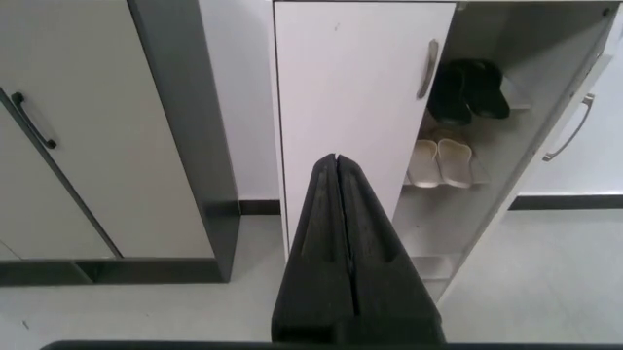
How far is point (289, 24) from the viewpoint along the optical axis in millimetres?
488

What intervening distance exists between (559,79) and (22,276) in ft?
4.94

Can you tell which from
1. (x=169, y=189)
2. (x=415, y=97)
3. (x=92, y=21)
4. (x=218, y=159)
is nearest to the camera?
(x=92, y=21)

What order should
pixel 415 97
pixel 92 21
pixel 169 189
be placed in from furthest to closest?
1. pixel 169 189
2. pixel 415 97
3. pixel 92 21

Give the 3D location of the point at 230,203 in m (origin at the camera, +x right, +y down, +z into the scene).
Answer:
(-0.264, 0.079, 1.059)

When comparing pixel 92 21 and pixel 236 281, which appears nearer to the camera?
pixel 92 21

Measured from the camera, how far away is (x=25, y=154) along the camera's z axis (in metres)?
0.64

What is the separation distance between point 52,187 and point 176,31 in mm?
450

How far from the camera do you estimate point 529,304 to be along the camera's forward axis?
1.02 m

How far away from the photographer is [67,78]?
534mm

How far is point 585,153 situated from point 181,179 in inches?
51.67

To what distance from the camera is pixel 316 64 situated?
537mm

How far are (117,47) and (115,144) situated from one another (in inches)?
8.22

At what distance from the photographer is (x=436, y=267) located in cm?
103.0

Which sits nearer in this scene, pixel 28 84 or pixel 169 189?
pixel 28 84

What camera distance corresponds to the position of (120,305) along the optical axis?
96.9cm

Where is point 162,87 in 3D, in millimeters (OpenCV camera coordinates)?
(-259, -163, 557)

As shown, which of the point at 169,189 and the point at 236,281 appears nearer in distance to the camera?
the point at 169,189

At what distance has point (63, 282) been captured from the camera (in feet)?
3.28

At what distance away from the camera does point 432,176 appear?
32.05 inches

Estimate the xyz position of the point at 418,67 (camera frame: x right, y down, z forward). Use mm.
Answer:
(185, -193, 543)

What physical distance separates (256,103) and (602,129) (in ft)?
3.65

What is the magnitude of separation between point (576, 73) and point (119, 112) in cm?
84.2
